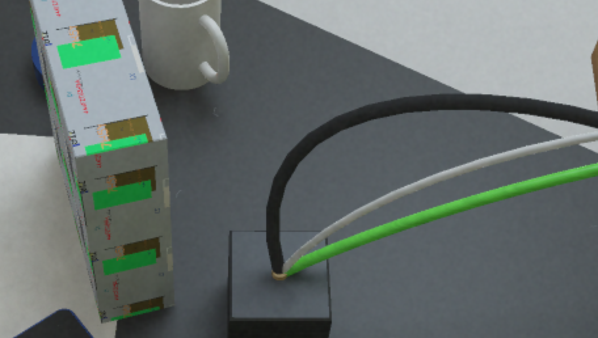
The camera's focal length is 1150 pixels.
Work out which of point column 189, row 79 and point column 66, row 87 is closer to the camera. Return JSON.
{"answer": "point column 66, row 87"}
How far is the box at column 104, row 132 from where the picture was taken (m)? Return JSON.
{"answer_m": 0.745}
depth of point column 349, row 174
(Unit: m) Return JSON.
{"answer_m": 1.017}
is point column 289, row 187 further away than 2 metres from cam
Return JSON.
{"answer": false}
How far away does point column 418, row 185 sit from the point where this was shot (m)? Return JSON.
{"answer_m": 0.767}
